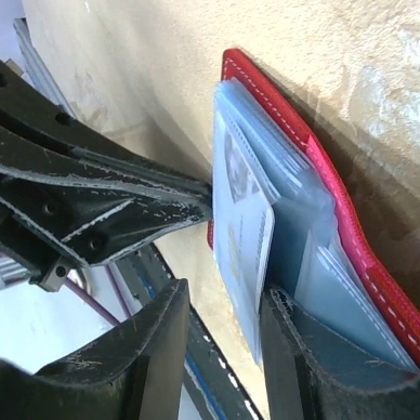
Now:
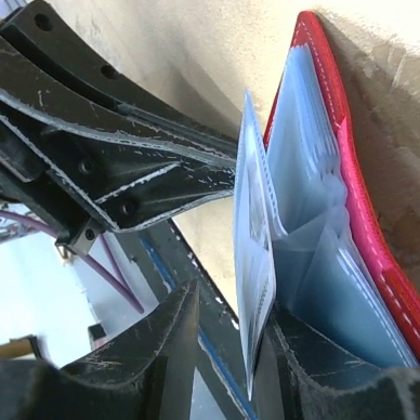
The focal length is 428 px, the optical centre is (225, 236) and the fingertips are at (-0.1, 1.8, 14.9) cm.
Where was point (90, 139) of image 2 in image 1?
[45, 184]
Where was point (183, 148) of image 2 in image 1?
[132, 186]
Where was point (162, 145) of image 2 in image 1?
[113, 185]
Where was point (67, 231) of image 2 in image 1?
[38, 269]
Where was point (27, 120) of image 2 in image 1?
out of view
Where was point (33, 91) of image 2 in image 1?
out of view
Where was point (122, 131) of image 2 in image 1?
[74, 174]
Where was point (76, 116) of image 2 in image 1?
[30, 164]
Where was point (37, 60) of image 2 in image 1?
out of view
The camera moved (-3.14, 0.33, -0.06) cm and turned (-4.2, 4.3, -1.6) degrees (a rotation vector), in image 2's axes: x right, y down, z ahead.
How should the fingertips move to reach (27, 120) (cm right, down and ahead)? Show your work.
Match in image 1: out of view, so can't triangulate
Estimated depth ≈ 17.5 cm
Right of the camera = (x - centre x) × depth / focal length = (27 - 225) × 17.5 / 428 = -8.1 cm
Down from the camera = (y - centre y) × depth / focal length = (120 - 236) × 17.5 / 428 = -4.7 cm
Offset = (right, down, depth) - fingertips = (-8.1, -4.7, 17.5) - (-0.1, 1.8, 14.9) = (-8.0, -6.5, 2.6) cm
If I closed now, would that point be between the fingertips? no
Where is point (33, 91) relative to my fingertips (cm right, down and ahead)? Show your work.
Match in image 1: out of view, so can't triangulate
Estimated depth ≈ 16.5 cm
Right of the camera = (x - centre x) × depth / focal length = (33 - 225) × 16.5 / 428 = -7.4 cm
Down from the camera = (y - centre y) × depth / focal length = (91 - 236) × 16.5 / 428 = -5.6 cm
Offset = (right, down, depth) - fingertips = (-7.4, -5.6, 16.5) - (-0.1, 1.8, 14.9) = (-7.3, -7.4, 1.6) cm
If I closed now, would that point be between the fingertips? no
